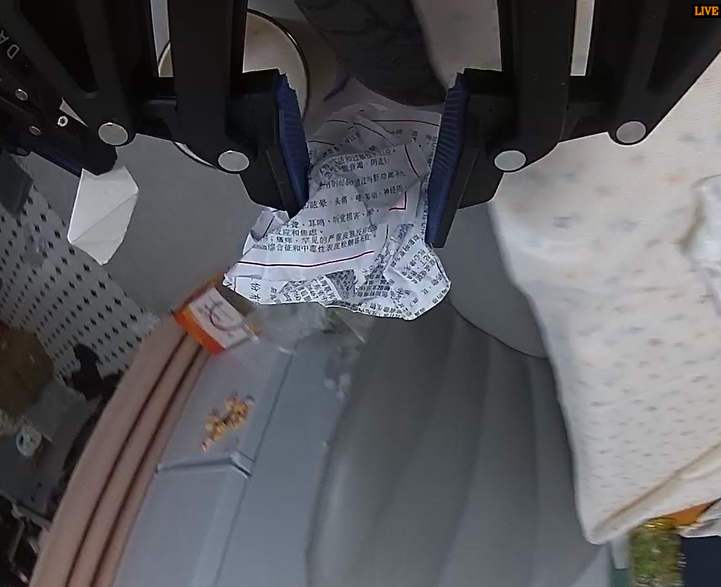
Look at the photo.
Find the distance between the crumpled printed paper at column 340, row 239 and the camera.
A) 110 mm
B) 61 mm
A)

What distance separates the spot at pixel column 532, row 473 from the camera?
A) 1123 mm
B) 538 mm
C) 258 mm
B)

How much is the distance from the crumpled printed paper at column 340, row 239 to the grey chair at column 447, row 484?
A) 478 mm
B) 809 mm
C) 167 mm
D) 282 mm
A)

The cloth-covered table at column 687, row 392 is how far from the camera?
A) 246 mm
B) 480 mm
A)

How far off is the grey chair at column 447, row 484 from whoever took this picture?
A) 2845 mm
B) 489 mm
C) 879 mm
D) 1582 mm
B)

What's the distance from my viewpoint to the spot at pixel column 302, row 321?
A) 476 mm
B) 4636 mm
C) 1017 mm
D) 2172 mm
C)

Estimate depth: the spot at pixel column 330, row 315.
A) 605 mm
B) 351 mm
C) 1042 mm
C)

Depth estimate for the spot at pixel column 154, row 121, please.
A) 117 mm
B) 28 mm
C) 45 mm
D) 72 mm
D)

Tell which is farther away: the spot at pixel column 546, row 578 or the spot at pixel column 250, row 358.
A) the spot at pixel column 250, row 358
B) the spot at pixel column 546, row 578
A)

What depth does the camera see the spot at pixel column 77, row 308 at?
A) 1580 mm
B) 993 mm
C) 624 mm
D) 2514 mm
A)

